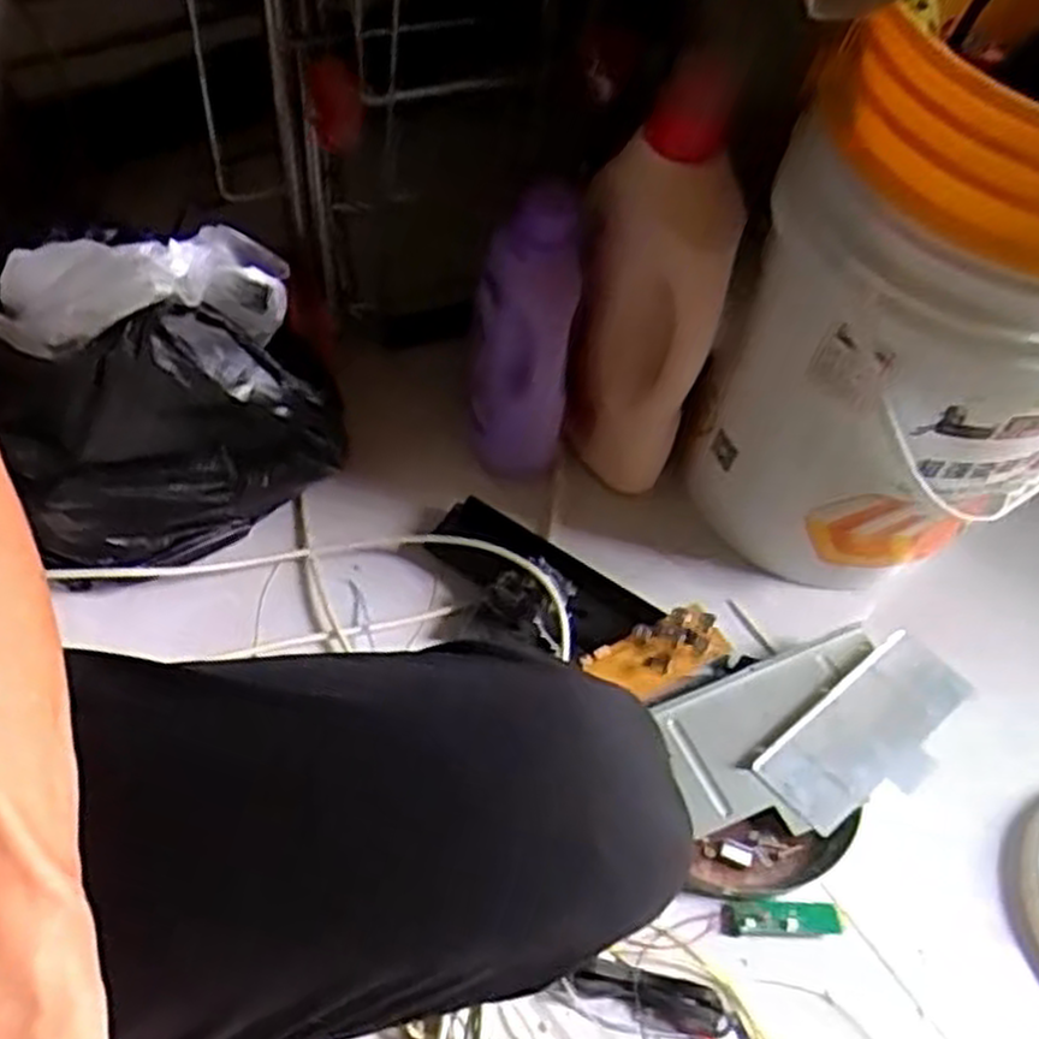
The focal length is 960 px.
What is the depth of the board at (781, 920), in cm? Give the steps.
Edge pixels: (720, 918), (841, 918)
Real size ≈ 9.2 cm
Size in pixels = 841 - 720 = 121 px
Depth = focal length × real size / size in pixels = 960 × 9.2 / 121 = 73.0 cm
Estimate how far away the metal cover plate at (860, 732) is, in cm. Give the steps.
Edge pixels: (790, 821), (956, 671)
Real size ≈ 18.4 cm
Size in pixels = √((956 - 790)² + (821 - 671)²) = 224 px
Depth = focal length × real size / size in pixels = 960 × 18.4 / 224 = 78.9 cm
